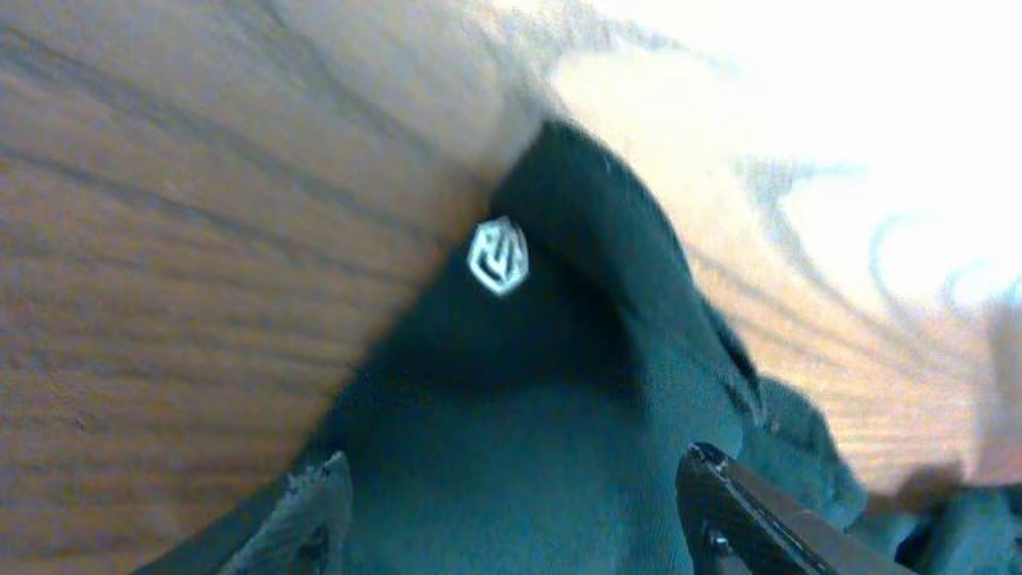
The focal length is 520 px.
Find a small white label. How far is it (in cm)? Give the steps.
Position in the image: (499, 253)
Edge pixels: (488, 223), (509, 293)
Size in pixels = sqrt((509 - 488)^2 + (293 - 223)^2) = 73 px
Real size ≈ 1.7 cm
Distance from the camera = focal length * real size / size in pixels = 520 * 1.7 / 73 = 12.1 cm
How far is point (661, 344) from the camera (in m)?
0.140
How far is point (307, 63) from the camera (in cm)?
9.9
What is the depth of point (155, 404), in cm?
8.4
